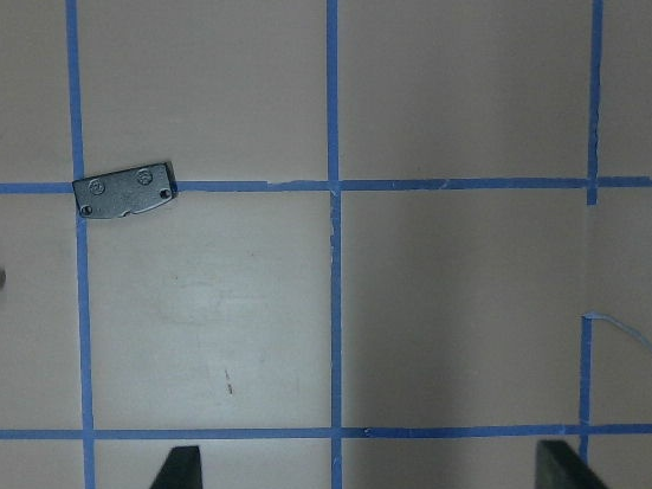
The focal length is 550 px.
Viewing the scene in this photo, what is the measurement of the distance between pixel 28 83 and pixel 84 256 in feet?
0.55

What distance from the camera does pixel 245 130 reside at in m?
0.51

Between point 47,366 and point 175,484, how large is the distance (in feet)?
1.54

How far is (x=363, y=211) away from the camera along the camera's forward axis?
20.42 inches

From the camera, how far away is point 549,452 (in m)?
0.14

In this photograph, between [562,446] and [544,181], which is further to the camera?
[544,181]

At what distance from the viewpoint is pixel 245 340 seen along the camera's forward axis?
52.5 cm

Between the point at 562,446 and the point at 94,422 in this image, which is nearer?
the point at 562,446

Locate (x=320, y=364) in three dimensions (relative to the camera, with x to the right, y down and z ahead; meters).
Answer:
(-0.006, 0.115, 0.526)

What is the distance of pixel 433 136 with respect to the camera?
0.52 meters

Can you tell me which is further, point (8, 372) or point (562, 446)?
point (8, 372)

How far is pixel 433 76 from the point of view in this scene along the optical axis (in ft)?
1.68

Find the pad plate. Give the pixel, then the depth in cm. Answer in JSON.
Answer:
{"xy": [124, 191], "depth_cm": 50.7}

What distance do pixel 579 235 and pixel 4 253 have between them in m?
0.55

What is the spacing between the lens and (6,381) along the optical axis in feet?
1.72

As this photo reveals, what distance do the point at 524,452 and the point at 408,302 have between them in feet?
0.62

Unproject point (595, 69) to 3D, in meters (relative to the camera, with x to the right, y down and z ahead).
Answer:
(0.250, -0.162, 0.514)

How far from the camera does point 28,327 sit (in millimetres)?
522
